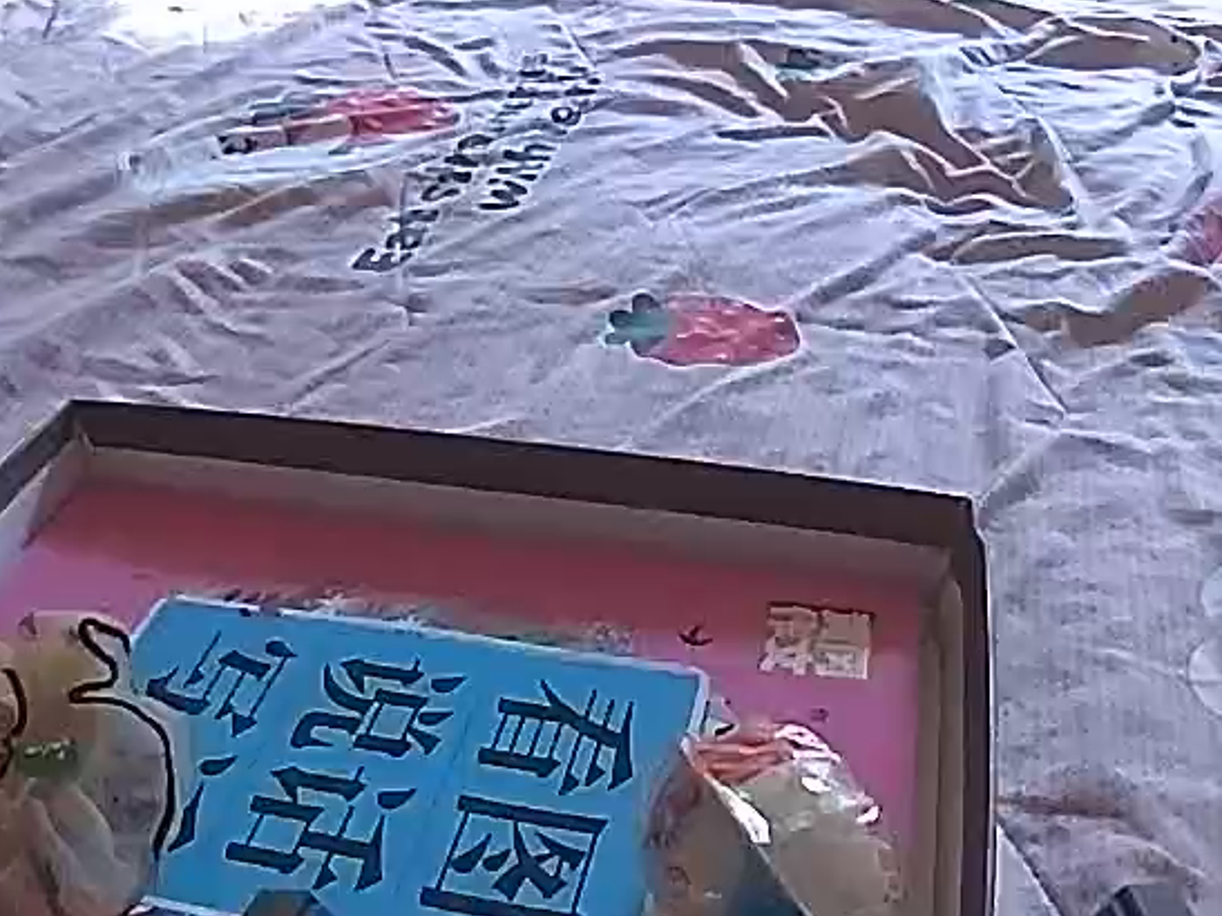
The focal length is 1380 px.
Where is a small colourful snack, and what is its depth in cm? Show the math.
Pixel: (769, 841)
Endpoints: (657, 864), (892, 864)
Apparent size = 892 - 657 = 235 px
True size ≈ 4.7 cm
Depth = focal length * true size / apparent size = 1380 * 4.7 / 235 = 27.6 cm
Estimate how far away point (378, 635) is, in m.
0.380
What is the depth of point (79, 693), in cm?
30.0
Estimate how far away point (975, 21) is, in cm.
84.9
